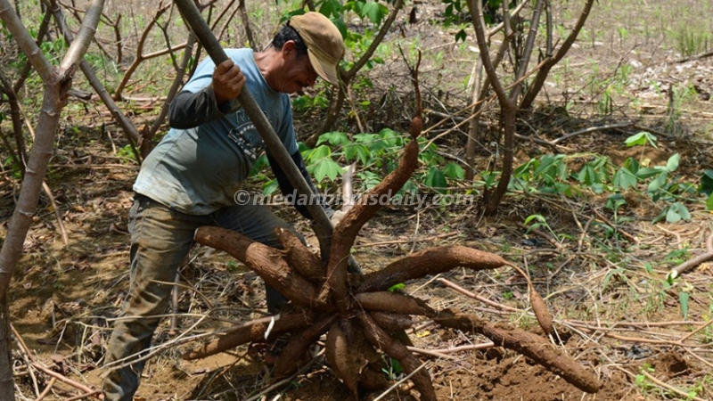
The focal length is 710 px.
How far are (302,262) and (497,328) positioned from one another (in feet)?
2.59

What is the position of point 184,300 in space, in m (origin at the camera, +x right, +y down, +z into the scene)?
(-0.90, 0.53, 3.74)

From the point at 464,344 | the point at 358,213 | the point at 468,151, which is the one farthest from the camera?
the point at 468,151

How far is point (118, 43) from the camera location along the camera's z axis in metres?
5.04

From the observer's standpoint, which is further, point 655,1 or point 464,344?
point 655,1

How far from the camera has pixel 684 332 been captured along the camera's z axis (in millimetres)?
3234

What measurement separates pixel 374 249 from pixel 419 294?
0.59 meters

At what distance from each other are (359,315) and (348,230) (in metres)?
0.36

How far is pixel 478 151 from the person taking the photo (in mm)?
5508

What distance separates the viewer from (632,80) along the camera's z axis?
23.0ft

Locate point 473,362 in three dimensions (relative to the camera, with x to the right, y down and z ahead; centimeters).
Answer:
(50, 69, 305)

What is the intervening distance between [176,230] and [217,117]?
22.6 inches

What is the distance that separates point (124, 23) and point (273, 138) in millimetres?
6756

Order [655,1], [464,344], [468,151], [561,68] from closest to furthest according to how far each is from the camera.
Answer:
[464,344] < [468,151] < [561,68] < [655,1]

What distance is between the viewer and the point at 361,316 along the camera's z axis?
110 inches

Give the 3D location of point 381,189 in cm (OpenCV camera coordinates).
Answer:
(9, -4, 257)

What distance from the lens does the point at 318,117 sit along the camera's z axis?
6.05 meters

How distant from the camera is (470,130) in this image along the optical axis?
181 inches

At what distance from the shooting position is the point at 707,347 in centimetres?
306

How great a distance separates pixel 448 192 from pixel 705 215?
5.14ft

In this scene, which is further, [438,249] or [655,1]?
[655,1]

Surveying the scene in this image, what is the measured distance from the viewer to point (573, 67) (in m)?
7.37

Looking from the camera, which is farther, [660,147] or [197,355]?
[660,147]
